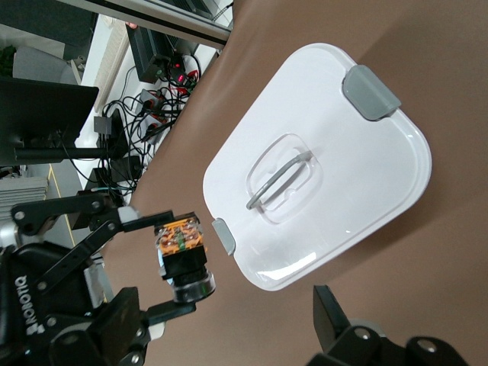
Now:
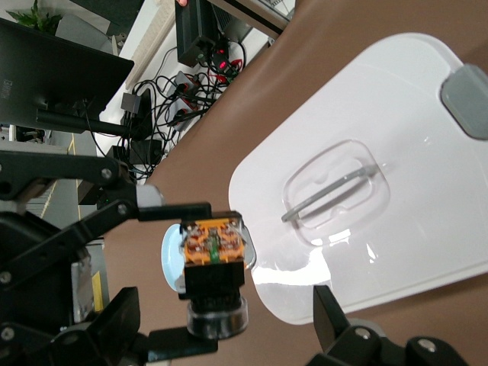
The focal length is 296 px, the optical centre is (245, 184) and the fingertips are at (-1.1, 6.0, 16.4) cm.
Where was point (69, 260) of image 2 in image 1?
[82, 267]
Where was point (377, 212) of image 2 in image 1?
[317, 188]
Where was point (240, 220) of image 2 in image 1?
[195, 218]
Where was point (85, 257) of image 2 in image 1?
[92, 264]
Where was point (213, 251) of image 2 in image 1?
[180, 243]
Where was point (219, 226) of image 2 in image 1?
[181, 225]
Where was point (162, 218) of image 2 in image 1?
[140, 227]
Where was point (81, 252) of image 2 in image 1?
[88, 261]
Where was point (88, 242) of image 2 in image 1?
[92, 253]
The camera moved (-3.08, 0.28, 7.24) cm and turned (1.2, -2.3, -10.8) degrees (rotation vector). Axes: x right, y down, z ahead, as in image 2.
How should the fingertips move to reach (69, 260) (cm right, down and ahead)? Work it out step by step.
Match in image 1: (82, 267)
Lens distortion: small
With the camera's turn undone = (82, 267) rotated by (-1.2, 2.3, 10.8) degrees = (83, 241)
Parallax in y = 241 - 260 = -19 px
Pixels from centre = 241 - 184 = 57 px
Depth = (focal length × move down - pixels from centre × move ahead) / parallax = (296 × 0.28 - 57 × 7.24) / (-19) = (82.88 - 412.68) / (-19) = -329.8 / (-19) = 17.4 cm
Right of the camera ≈ -10.5 cm
Down from the camera ≈ 4.5 cm
Offset = (right, down, depth) - fingertips = (-10.5, 4.5, 17.4) - (-1.1, 6.0, 16.4) = (-9.4, -1.5, 1.0) cm
Would the fingertips close on that exact spot? no
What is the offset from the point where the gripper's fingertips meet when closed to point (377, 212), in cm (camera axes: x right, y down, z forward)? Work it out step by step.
Match in image 1: (317, 188)
Lens distortion: small
With the camera's turn undone = (317, 188) rotated by (-1.2, 2.3, 10.8) degrees = (327, 209)
Parallax in x = 327 - 377 = -50 px
Pixels from centre = 327 - 245 = 82 px
Depth = (focal length × move right - pixels from centre × move ahead) / parallax = (296 × (-3.08) - 82 × 7.24) / (-50) = (-911.68 - 593.68) / (-50) = -1505.36 / (-50) = 30.1 cm
Right of the camera = (x - centre x) × depth / focal length = (377 - 245) × 30.1 / 296 = 13.4 cm
Down from the camera = (y - centre y) × depth / focal length = (212 - 184) × 30.1 / 296 = 2.8 cm
Offset = (right, down, depth) - fingertips = (13.4, 2.8, 30.1) - (-1.1, 6.0, 16.4) = (14.5, -3.2, 13.7) cm
Would the fingertips close on that exact spot? no
